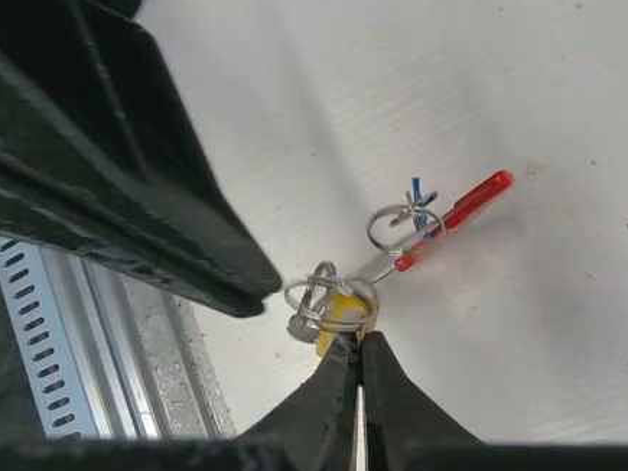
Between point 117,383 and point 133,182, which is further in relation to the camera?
point 117,383

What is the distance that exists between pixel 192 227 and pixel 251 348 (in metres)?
0.204

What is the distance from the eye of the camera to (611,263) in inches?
9.95

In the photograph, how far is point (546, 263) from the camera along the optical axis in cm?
26.3

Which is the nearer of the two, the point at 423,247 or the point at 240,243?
the point at 240,243

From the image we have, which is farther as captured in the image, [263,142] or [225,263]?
[263,142]

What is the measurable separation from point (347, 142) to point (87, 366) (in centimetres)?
21.0

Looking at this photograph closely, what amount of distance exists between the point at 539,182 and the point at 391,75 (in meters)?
0.095

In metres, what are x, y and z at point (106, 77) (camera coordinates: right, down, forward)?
(-0.046, -0.035, 0.133)

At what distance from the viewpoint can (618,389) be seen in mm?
246

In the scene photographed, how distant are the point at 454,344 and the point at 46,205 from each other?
0.211 metres

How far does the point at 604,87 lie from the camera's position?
0.262m

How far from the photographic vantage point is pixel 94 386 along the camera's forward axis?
0.351m

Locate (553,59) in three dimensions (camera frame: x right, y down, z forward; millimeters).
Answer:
(118, -86, 271)

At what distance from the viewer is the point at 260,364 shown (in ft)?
1.022

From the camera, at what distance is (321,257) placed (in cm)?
30.4

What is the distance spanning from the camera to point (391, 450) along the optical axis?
0.070m

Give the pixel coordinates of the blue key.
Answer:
(416, 195)

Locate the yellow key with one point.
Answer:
(337, 312)

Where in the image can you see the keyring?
(374, 234)
